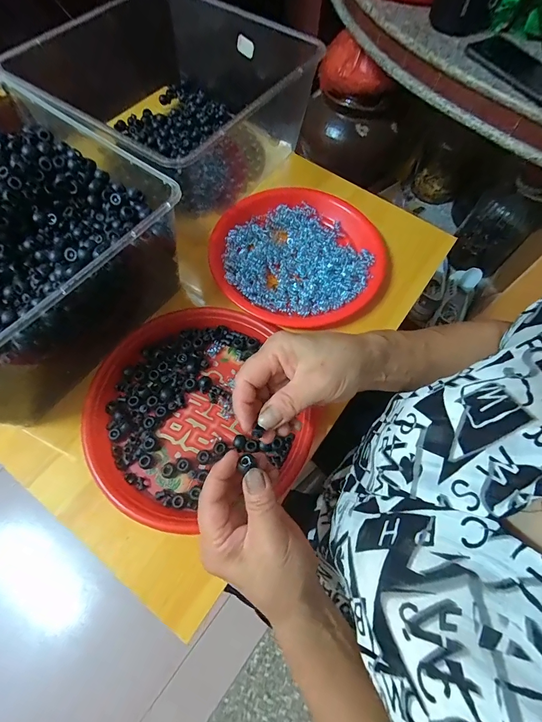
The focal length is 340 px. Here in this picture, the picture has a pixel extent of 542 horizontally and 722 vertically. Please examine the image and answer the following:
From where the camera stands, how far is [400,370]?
0.979ft

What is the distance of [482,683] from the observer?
147 mm

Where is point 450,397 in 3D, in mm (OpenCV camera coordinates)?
(122, 25, 233)

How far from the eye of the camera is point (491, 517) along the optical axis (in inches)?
7.37

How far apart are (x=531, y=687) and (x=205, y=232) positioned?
53.1 centimetres

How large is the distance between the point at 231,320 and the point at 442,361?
0.232 meters

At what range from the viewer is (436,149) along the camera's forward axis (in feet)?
3.327

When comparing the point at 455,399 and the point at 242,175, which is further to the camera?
the point at 242,175

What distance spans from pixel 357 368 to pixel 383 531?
11.0 cm

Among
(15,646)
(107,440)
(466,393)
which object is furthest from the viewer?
(15,646)

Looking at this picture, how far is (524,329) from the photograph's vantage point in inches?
11.56

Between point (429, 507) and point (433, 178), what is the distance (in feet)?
4.079

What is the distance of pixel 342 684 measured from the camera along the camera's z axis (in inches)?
9.72

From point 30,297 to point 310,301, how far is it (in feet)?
0.985

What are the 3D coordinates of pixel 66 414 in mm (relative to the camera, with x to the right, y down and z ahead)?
(-241, 63, 402)

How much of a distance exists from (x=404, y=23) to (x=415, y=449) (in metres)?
0.752

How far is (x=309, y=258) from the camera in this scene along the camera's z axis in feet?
1.526

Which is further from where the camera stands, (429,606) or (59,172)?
(59,172)

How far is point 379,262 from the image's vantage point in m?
0.453

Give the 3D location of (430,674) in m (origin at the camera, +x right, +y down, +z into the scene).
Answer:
(0.077, 0.152, 0.165)

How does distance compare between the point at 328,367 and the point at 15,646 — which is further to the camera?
the point at 15,646

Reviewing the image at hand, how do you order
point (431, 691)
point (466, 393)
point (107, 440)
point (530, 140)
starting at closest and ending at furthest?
1. point (431, 691)
2. point (466, 393)
3. point (107, 440)
4. point (530, 140)

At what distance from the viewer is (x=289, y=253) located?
0.470m
